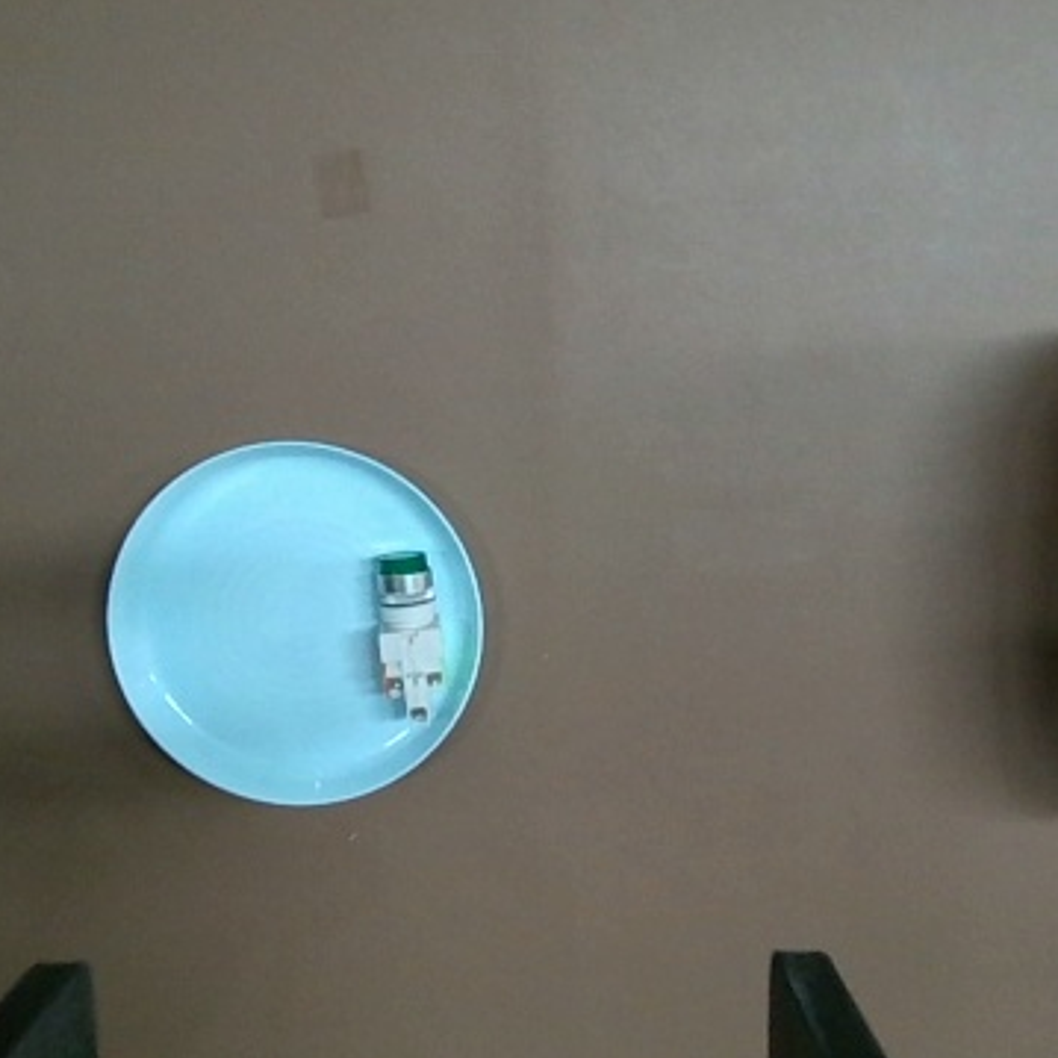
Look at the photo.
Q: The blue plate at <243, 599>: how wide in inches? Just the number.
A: 7.3
